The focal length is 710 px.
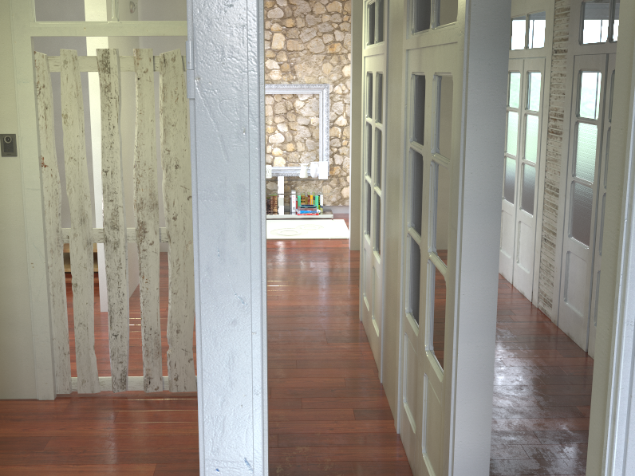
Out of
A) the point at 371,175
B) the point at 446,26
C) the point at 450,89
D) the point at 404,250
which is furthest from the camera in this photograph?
the point at 450,89

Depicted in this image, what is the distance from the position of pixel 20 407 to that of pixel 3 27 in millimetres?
2234

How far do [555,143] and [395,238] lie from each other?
2250 mm

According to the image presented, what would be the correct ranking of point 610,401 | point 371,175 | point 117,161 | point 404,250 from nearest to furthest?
point 610,401
point 404,250
point 117,161
point 371,175

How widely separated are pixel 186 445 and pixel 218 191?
291 cm

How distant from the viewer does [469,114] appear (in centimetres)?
245

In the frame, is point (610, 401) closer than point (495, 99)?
Yes

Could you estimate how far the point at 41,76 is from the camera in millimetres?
3932

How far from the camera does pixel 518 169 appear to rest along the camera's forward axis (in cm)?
647

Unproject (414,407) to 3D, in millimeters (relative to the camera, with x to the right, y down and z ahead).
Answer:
(480, 843, 3606)

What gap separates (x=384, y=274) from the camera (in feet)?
14.5

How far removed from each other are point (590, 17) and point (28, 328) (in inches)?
168

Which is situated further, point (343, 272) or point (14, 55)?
point (343, 272)

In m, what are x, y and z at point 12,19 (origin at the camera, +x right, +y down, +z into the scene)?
(-1.71, -1.22, 3.82)

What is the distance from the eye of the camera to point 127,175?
6.12 m

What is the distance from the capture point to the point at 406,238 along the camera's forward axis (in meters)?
3.67

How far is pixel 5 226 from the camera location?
410 cm

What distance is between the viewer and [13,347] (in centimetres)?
427

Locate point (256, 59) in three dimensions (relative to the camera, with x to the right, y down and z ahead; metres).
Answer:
(-0.11, -0.31, 1.22)

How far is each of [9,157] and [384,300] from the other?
7.89 feet

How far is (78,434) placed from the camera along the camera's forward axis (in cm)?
394

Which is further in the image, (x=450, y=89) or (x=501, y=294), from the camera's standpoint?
(x=450, y=89)

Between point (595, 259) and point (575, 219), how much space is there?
17.0 inches
